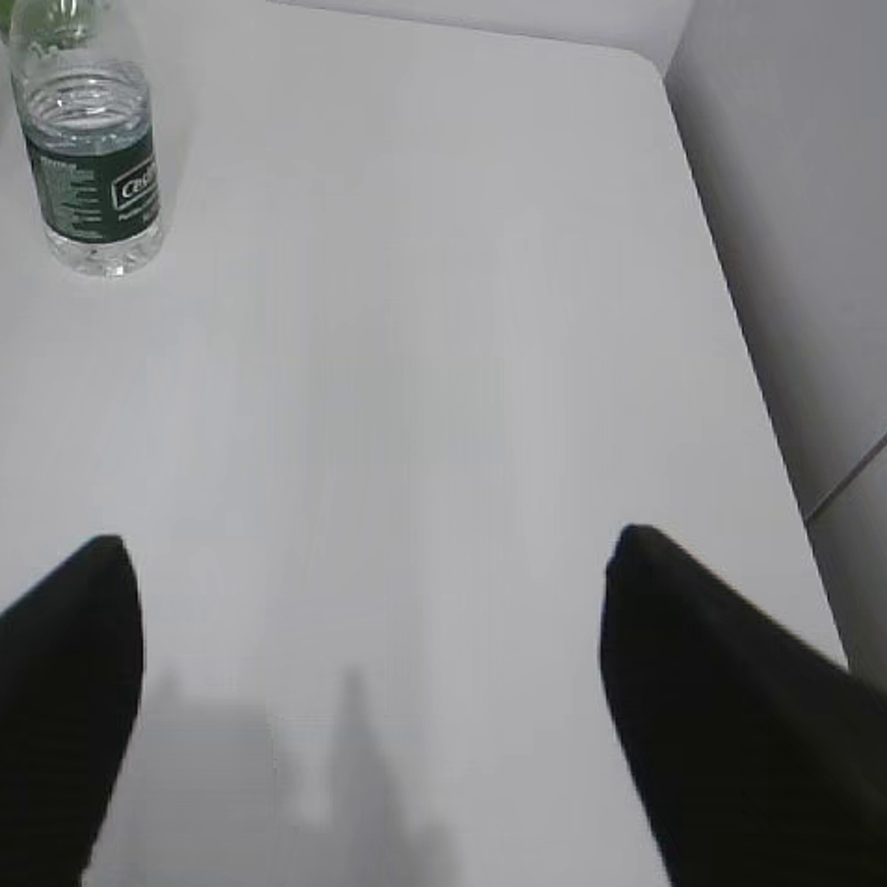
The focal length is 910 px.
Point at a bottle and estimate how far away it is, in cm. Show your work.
Location: (80, 88)
Edge pixels: (27, 142), (151, 128)
Apparent size = sqrt((151 - 27)**2 + (142 - 128)**2) = 125 px
Physical size ~ 5.5 cm
Depth = focal length * physical size / apparent size = 910 * 5.5 / 125 = 40.0 cm
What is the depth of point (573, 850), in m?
0.32
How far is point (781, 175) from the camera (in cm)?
53.6
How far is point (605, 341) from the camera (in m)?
0.48
